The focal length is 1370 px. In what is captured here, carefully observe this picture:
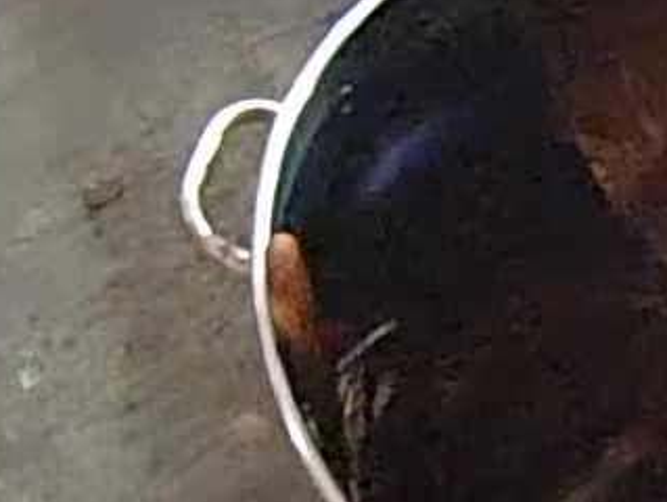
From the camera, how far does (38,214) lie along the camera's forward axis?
1.319m

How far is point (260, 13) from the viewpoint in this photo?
1.480 m

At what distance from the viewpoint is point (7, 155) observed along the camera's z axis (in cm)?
135.7

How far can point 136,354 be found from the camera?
125.7 centimetres

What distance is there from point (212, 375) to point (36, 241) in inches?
8.67

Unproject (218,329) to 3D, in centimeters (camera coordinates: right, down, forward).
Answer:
(-10.7, 7.3, 127.4)

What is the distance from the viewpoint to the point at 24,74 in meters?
1.409

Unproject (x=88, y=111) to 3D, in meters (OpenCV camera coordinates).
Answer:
(-0.251, -0.142, 1.395)

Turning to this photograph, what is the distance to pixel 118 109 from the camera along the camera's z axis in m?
1.401

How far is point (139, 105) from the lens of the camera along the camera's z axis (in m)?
1.406

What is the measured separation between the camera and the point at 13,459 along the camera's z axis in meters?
1.205

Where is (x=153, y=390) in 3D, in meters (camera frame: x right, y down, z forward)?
(-0.164, 0.127, 1.244)

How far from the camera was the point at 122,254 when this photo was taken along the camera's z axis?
130.8 cm
